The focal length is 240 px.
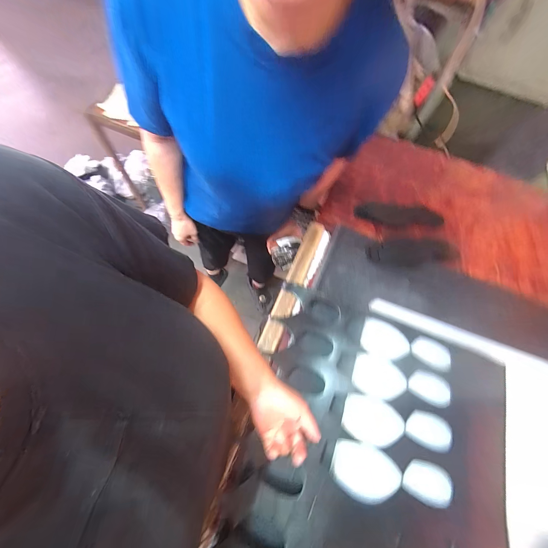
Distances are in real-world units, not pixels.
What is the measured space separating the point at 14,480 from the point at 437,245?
0.698 metres

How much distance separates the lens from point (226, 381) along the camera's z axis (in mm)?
273

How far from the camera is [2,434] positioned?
122mm

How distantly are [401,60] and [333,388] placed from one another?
1.605 ft

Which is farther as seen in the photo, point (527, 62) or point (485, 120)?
point (485, 120)

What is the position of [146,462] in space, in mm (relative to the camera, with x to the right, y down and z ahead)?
(-93, 138, 173)

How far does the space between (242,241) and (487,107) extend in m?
1.624

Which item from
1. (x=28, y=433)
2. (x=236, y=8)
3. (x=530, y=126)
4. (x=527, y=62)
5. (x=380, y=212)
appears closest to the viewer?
(x=28, y=433)

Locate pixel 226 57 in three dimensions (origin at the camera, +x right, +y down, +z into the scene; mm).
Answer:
(-60, -275, 300)

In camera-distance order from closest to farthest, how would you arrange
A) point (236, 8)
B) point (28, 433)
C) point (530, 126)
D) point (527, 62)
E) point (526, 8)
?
point (28, 433) → point (236, 8) → point (526, 8) → point (527, 62) → point (530, 126)

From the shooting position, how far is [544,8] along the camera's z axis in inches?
39.93

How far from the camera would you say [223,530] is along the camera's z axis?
326 millimetres

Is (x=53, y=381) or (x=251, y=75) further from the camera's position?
(x=251, y=75)

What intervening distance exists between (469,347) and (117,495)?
0.530m

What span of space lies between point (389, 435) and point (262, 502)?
0.211 meters

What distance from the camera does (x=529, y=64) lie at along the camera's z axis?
119.2 cm

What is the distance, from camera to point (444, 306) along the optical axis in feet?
1.632

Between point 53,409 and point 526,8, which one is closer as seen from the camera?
point 53,409

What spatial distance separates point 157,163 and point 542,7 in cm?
173.9

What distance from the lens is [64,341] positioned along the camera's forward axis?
0.477ft

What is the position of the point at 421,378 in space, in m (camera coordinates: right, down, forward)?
(0.252, 0.178, 0.404)

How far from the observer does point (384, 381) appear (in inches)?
15.82

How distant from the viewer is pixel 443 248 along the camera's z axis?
553mm
